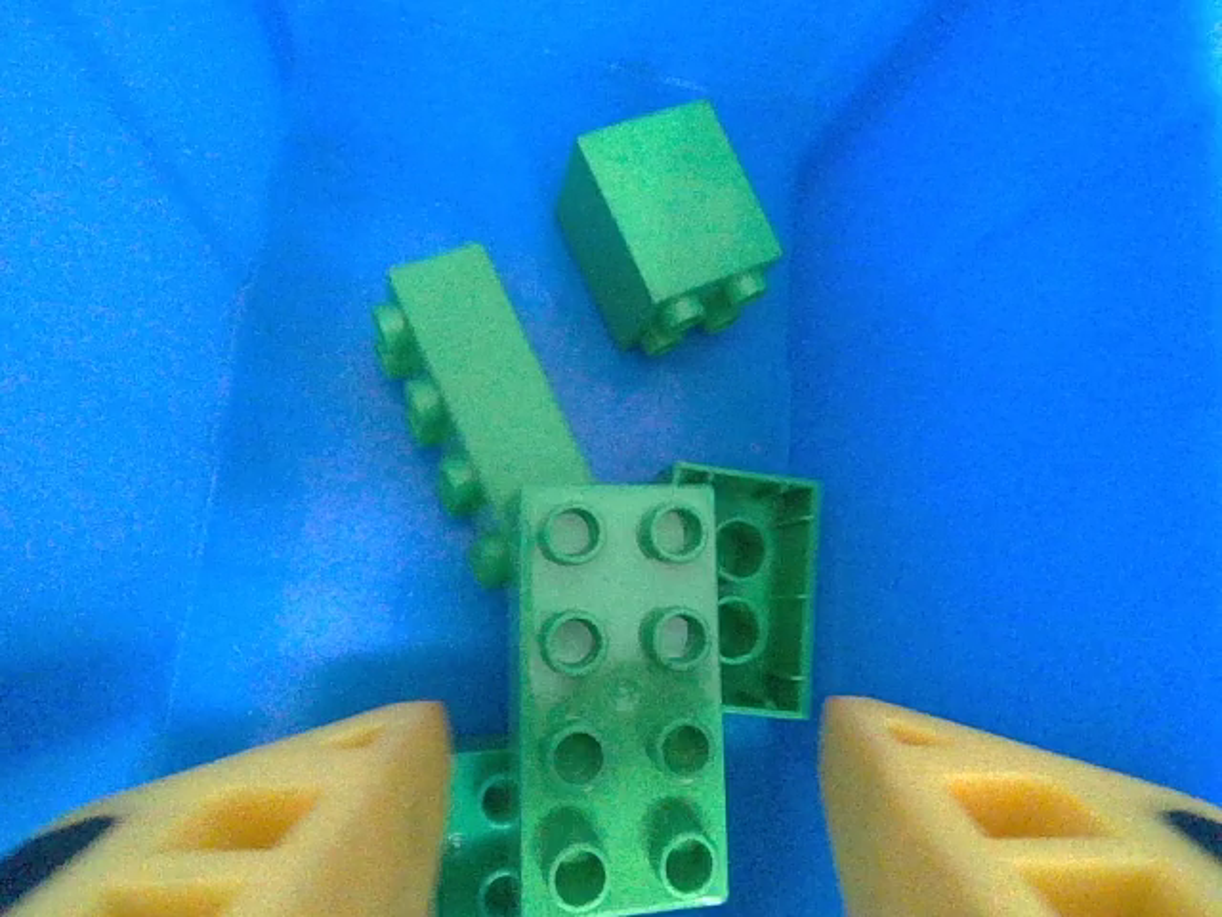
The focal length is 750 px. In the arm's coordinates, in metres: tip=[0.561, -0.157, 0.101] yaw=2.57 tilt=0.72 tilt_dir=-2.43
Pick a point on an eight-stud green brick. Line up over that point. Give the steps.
Eight-stud green brick: pixel (623, 705)
Where the gripper would land: (593, 722)
Offset right in the picture ≈ 0.005 m
Offset up in the picture ≈ 0.002 m
Picture right, in the arm's axes = (cos(yaw), sin(yaw)) = (cos(2.57), sin(2.57)) = (-0.841, 0.541)
Picture up, in the arm's axes = (-sin(yaw), cos(yaw)) = (-0.541, -0.841)
Move = offset right · picture right + offset up · picture up = 0.005 · (-0.841, 0.541) + 0.002 · (-0.541, -0.841) = (-0.005, 0.001) m
New position = tip + move = (0.561, -0.157) + (-0.005, 0.001) = (0.556, -0.156) m
Distance to move = √((-0.005)² + 0.001²) = 0.005 m
Lined up before the move (within 0.02 m)? 0.005 < 0.02, so yes
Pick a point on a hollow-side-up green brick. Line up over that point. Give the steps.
Hollow-side-up green brick: pixel (764, 574)
Where the gripper would land: (593, 722)
Offset right in the picture ≈ 0.040 m
Offset up in the picture ≈ 0.026 m
Picture right, in the arm's axes = (cos(yaw), sin(yaw)) = (cos(2.57), sin(2.57)) = (-0.841, 0.541)
Picture up, in the arm's axes = (-sin(yaw), cos(yaw)) = (-0.541, -0.841)
Move = offset right · picture right + offset up · picture up = 0.040 · (-0.841, 0.541) + 0.026 · (-0.541, -0.841) = (-0.048, 0.000) m
New position = tip + move = (0.561, -0.157) + (-0.048, 0.000) = (0.513, -0.157) m
Distance to move = √((-0.048)² + 0.000²) = 0.048 m
Lined up before the move (within 0.02 m)? 0.048 ≥ 0.02, so no
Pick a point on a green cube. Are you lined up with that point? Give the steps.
Green cube: pixel (669, 211)
Where the gripper would land: (593, 722)
Offset right in the picture ≈ 0.017 m
Offset up in the picture ≈ 0.096 m
Picture right, in the arm's axes = (cos(yaw), sin(yaw)) = (cos(2.57), sin(2.57)) = (-0.841, 0.541)
Picture up, in the arm's axes = (-sin(yaw), cos(yaw)) = (-0.541, -0.841)
Move = offset right · picture right + offset up · picture up = 0.017 · (-0.841, 0.541) + 0.096 · (-0.541, -0.841) = (-0.066, -0.072) m
New position = tip + move = (0.561, -0.157) + (-0.066, -0.072) = (0.495, -0.229) m
Distance to move = √((-0.066)² + (-0.072)²) = 0.098 m
Lined up (within 0.02 m)? 0.098 ≥ 0.02, so no
